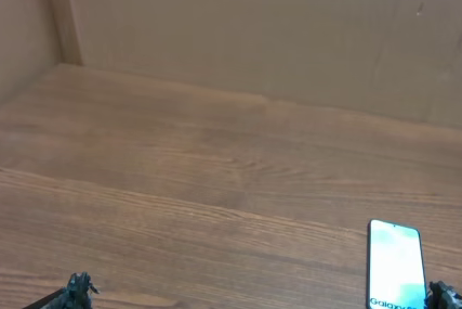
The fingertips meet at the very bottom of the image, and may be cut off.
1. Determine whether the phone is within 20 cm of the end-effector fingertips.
No.
